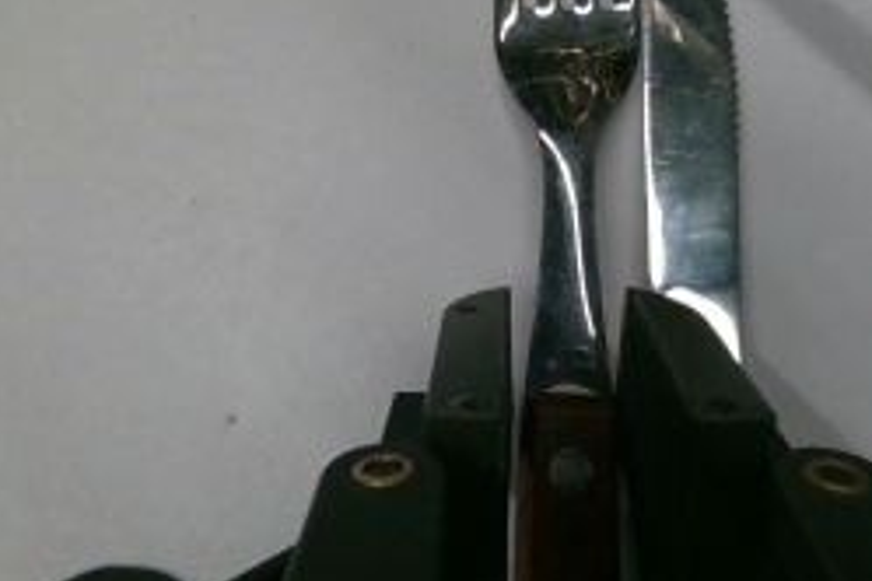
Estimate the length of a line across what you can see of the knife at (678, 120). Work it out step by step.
Real span ≈ 1.5 cm
Endpoints: (644, 121), (735, 120)
Apparent span = sqrt((735 - 644)^2 + (121 - 120)^2) = 91 px
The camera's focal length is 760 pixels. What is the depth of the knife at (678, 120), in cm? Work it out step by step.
Depth = focal length * real span / apparent span = 760 * 1.5 / 91 = 12.5 cm
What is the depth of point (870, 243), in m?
0.12
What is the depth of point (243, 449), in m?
0.11
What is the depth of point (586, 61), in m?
0.12
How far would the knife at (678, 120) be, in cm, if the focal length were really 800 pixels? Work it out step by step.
Depth = focal length * real span / apparent span = 800 * 1.5 / 91 = 13.2 cm
